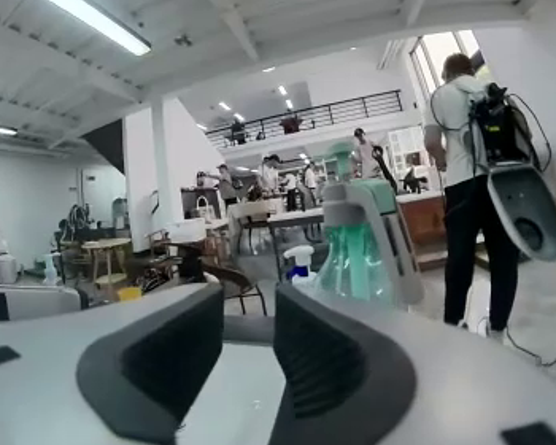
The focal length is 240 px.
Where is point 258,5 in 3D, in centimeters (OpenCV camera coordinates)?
(-13.6, -208.0, 171.4)

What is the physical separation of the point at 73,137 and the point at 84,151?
3.301ft

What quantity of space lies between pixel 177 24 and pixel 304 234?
269.6cm

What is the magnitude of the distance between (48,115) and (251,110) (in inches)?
147.93

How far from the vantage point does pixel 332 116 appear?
14.051 ft

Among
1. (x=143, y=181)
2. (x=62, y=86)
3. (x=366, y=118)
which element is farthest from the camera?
(x=366, y=118)

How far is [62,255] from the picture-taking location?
3.17 metres

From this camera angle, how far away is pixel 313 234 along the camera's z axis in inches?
113.14

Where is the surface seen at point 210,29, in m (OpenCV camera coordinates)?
(-0.687, -2.034, 1.939)

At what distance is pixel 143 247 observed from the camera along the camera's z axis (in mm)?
3586

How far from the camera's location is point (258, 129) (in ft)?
14.28

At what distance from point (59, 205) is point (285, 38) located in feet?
17.46

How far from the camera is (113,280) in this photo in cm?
245.1

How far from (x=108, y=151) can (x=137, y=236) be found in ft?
6.13

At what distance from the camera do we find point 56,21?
1123 millimetres

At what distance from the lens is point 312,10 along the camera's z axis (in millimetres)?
1898

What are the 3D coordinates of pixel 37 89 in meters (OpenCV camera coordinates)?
(-3.316, -1.647, 1.968)

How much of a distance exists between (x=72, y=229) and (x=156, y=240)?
1.62 m

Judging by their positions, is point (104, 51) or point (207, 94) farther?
point (207, 94)

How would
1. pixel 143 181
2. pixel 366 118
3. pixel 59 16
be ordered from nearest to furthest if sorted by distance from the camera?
1. pixel 59 16
2. pixel 143 181
3. pixel 366 118

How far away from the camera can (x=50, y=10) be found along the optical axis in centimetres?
97.3

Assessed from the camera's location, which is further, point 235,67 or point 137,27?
point 235,67
